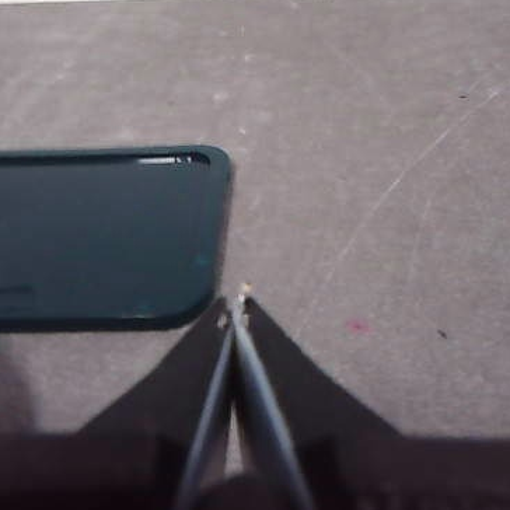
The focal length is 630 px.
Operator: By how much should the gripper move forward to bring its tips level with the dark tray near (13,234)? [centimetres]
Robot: Around 22.0 centimetres.
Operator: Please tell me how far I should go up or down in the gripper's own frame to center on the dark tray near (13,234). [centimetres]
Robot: Down 8.0 centimetres.
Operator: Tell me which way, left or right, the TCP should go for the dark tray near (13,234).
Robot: Left.
